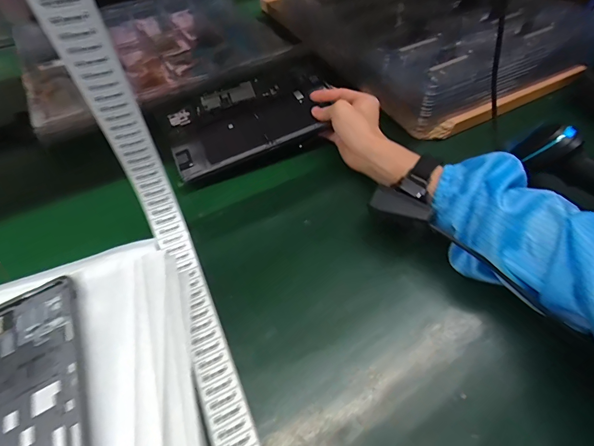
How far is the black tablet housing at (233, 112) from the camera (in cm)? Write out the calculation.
Edges: (168, 141), (327, 84)
Real span ≈ 25.6 cm
Span in pixels = √((327 - 168)² + (141 - 84)²) = 169 px
Focal length ≈ 350 px
Distance = focal length · real span / span in pixels = 350 · 25.6 / 169 = 53.0 cm
